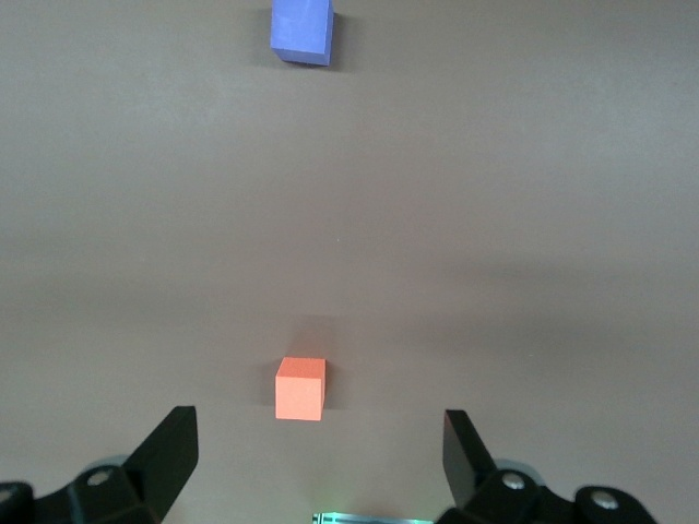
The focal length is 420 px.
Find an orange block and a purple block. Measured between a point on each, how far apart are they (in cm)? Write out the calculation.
Orange block: at (300, 389), depth ≈ 56.1 cm
Purple block: at (300, 30), depth ≈ 44.7 cm
Offset across the image ≈ 41.6 cm
Depth offset = 56.1 - 44.7 = 11.4 cm
Straight-line distance = sqrt(offset across the image^2 + depth offset^2) = sqrt(41.6^2 + 11.4^2) = 43.1 cm
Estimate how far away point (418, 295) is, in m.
0.58
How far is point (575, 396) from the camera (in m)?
0.62
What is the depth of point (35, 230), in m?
0.57
